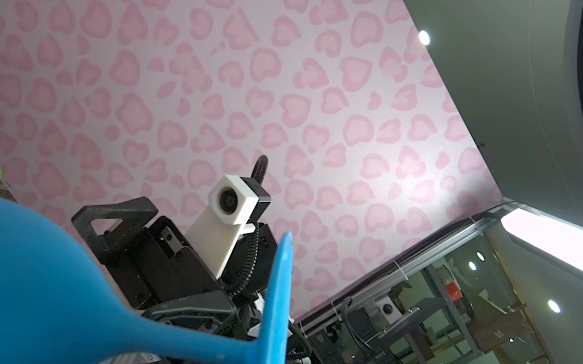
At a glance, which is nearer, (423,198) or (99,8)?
(99,8)

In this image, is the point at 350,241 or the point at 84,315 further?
the point at 350,241

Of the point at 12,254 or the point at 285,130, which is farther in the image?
the point at 285,130

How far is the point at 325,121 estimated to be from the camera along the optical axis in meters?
0.83

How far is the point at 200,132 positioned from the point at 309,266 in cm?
40.9

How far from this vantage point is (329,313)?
0.87 meters

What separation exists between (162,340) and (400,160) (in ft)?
2.65

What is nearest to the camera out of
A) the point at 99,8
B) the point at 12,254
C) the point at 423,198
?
the point at 12,254

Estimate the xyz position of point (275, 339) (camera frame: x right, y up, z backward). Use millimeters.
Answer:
(-5, -42, -96)

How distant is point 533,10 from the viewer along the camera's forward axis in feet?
6.69

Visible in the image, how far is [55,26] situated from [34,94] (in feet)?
0.49

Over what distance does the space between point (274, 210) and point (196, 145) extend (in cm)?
23.9

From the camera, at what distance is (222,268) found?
309mm

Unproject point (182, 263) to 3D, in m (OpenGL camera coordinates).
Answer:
(-0.098, -0.068, -0.294)

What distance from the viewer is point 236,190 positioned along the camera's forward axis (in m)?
0.28

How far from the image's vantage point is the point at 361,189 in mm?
860

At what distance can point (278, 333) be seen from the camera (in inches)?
3.99

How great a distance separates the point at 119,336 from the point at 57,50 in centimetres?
84.8

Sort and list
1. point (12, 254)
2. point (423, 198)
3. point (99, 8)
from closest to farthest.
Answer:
1. point (12, 254)
2. point (99, 8)
3. point (423, 198)

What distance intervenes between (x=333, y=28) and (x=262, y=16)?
156 mm

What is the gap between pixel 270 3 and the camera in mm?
771

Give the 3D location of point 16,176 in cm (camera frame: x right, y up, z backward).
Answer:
(-67.0, 1.3, -77.0)

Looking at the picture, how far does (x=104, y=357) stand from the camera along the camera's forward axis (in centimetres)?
10.8
